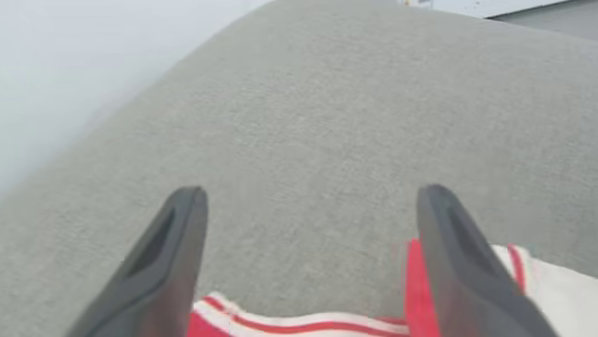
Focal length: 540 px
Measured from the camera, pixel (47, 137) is 585 mm away.
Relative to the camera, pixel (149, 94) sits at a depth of 446 mm.
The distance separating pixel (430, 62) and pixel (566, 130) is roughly 123 mm.
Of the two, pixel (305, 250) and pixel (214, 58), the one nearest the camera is pixel (305, 250).
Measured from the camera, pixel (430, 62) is 429 mm away.
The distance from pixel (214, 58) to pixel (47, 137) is 229 mm.
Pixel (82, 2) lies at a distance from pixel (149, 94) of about 205 mm.
